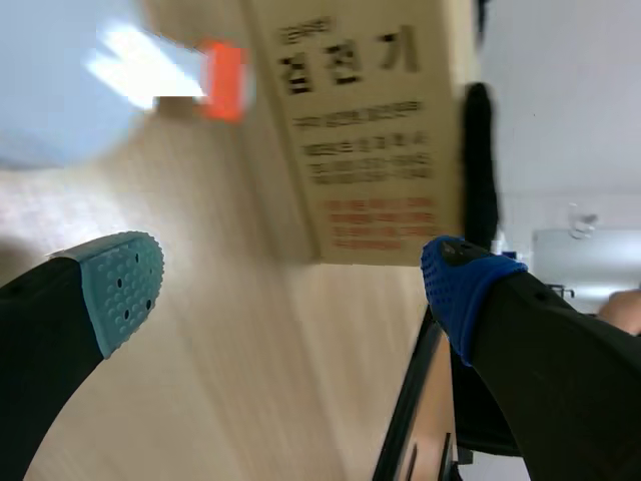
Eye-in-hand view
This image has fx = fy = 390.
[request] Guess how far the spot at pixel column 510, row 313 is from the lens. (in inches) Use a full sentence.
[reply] Looking through the camera, the spot at pixel column 510, row 313 is about 3.3 in away.
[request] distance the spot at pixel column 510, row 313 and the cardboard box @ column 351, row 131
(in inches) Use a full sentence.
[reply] The spot at pixel column 510, row 313 and the cardboard box @ column 351, row 131 sit about 6.2 in from each other.
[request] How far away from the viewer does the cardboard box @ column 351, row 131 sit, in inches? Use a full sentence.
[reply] Measured from the camera, the cardboard box @ column 351, row 131 is 8.7 in away.
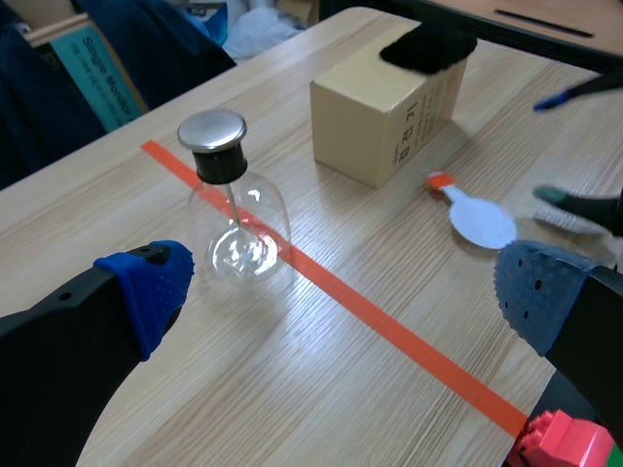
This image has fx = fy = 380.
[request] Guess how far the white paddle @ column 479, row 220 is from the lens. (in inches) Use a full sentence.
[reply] Looking through the camera, the white paddle @ column 479, row 220 is about 15.8 in away.
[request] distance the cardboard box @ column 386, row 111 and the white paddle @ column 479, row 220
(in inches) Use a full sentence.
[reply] The cardboard box @ column 386, row 111 and the white paddle @ column 479, row 220 sit about 5.9 in from each other.
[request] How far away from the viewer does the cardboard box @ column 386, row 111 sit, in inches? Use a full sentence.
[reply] Measured from the camera, the cardboard box @ column 386, row 111 is 14.1 in away.
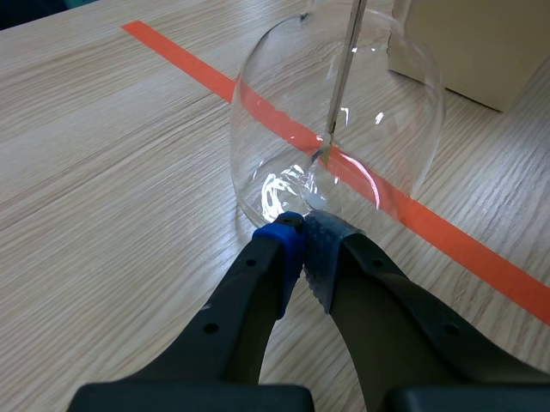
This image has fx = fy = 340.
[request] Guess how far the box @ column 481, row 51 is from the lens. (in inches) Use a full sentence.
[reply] Looking through the camera, the box @ column 481, row 51 is about 8.9 in away.
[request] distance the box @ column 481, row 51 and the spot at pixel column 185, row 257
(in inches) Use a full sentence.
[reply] The box @ column 481, row 51 and the spot at pixel column 185, row 257 sit about 9.2 in from each other.
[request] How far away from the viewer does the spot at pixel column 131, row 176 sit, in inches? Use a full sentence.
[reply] Measured from the camera, the spot at pixel column 131, row 176 is 7.8 in away.
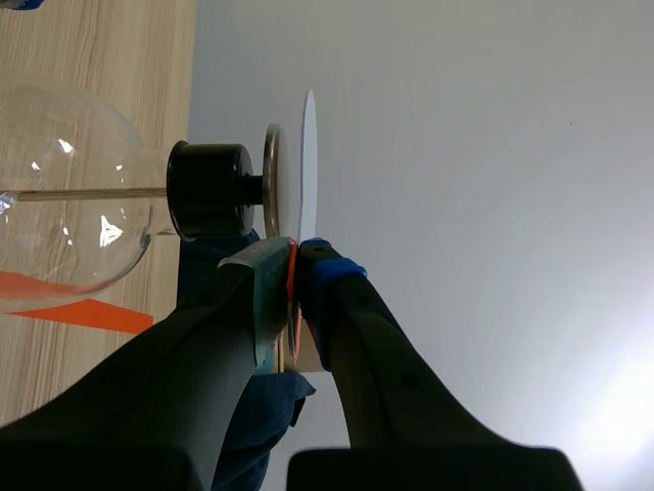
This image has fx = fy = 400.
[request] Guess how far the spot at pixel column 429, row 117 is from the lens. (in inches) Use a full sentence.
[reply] Looking through the camera, the spot at pixel column 429, row 117 is about 31.7 in away.
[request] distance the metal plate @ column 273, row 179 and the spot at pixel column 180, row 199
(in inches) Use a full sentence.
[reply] The metal plate @ column 273, row 179 and the spot at pixel column 180, row 199 sit about 1.4 in from each other.
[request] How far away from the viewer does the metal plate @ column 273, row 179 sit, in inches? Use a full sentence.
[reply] Measured from the camera, the metal plate @ column 273, row 179 is 5.3 in away.
